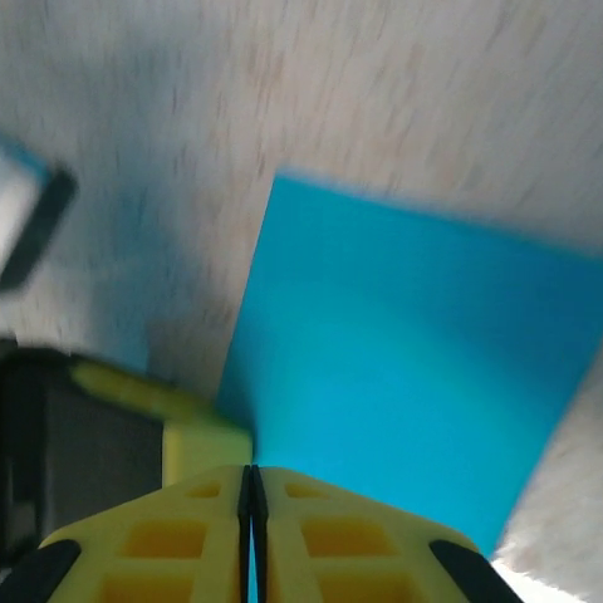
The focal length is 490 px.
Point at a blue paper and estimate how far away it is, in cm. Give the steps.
Location: (413, 348)
Endpoints: (237, 321), (565, 410)
Span in the image = sqrt((565 - 237)^2 + (410 - 321)^2) = 340 px
Actual span: about 9.6 cm
Distance = focal length * actual span / span in the image = 490 * 9.6 / 340 = 13.8 cm
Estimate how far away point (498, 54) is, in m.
0.112
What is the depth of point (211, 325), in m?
0.176
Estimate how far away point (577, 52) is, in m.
0.103
